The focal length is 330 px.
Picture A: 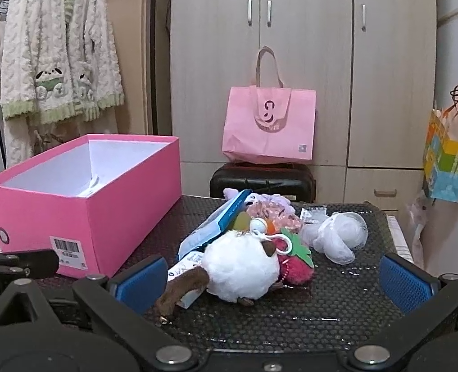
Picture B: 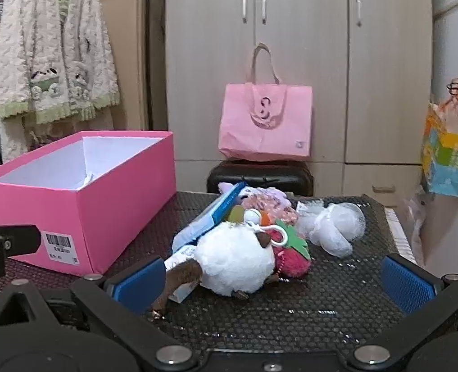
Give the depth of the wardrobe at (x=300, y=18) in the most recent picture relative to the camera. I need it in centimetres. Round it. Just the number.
111

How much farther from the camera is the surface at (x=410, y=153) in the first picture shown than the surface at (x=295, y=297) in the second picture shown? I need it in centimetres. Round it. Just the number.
89

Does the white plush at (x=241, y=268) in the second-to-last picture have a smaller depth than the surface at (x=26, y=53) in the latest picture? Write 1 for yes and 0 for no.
1

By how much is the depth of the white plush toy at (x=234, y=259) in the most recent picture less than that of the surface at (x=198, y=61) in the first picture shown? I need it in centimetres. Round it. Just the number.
92

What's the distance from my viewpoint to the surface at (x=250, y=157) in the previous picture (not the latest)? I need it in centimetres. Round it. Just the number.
118

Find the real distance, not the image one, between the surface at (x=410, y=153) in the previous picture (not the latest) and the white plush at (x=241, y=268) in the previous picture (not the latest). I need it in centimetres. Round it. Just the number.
116

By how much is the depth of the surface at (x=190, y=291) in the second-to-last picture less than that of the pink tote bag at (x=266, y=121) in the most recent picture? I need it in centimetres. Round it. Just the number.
81

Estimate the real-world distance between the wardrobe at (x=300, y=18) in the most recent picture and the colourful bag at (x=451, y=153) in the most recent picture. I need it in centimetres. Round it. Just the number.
72

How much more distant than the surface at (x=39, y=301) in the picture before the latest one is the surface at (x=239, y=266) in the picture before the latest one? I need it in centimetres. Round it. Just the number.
25

